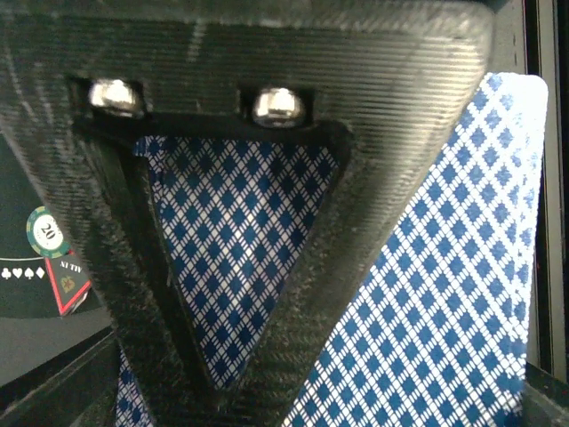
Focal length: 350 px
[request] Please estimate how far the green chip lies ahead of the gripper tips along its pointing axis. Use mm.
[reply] 153mm
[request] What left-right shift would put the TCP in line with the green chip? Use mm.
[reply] 183mm left
